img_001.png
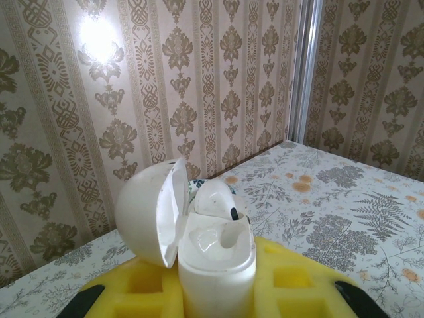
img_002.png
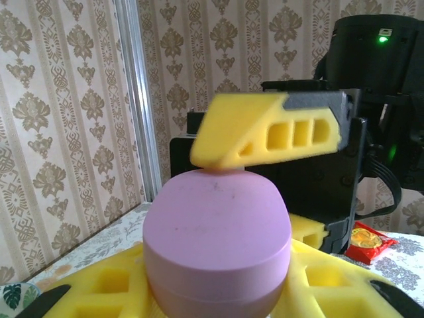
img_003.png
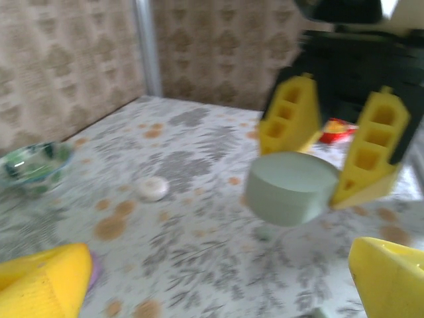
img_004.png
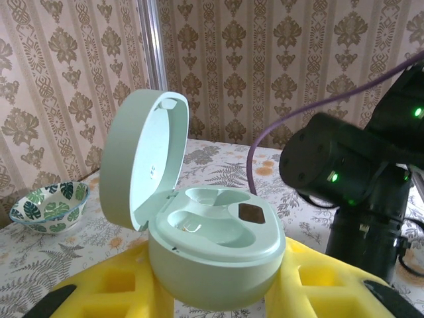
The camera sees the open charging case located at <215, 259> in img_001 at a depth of 2.5 inches.
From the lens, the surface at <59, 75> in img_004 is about 21.7 inches away.
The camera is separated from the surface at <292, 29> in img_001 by 27.1 inches.
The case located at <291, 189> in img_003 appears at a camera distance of 4.7 inches.
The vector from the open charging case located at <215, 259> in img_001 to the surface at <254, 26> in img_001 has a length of 24.7 inches.
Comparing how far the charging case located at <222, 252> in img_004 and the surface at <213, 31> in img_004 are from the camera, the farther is the surface at <213, 31> in img_004.
